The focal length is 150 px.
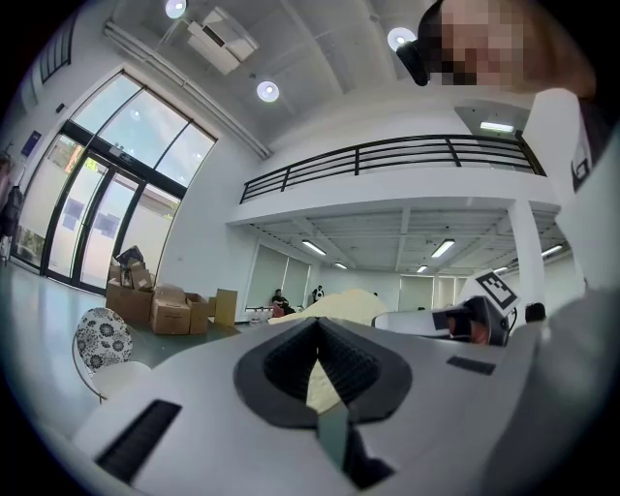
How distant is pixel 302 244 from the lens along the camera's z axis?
201.17 inches

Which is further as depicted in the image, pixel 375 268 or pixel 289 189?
pixel 375 268

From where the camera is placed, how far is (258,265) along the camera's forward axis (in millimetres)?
4449

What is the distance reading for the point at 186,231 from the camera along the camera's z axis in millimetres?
2585

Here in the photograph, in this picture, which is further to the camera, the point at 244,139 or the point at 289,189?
the point at 244,139

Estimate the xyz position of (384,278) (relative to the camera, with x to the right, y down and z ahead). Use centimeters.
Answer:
(337.3, 147.1, 635.8)

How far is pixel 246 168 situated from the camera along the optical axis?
3.810m

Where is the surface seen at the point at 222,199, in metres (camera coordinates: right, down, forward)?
(-2.264, -1.218, 3.276)

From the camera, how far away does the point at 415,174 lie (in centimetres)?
147.9

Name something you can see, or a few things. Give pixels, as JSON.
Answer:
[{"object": "pale bread", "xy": [339, 307]}]

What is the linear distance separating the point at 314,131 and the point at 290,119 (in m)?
1.192

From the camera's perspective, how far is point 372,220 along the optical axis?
2.589 meters

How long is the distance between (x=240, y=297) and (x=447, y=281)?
8.186 meters

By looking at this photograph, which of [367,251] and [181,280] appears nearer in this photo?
[181,280]

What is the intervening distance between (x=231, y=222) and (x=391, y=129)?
13.140ft

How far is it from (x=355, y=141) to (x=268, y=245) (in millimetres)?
3816

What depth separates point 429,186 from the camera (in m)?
1.363

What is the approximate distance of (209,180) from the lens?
2.970 meters
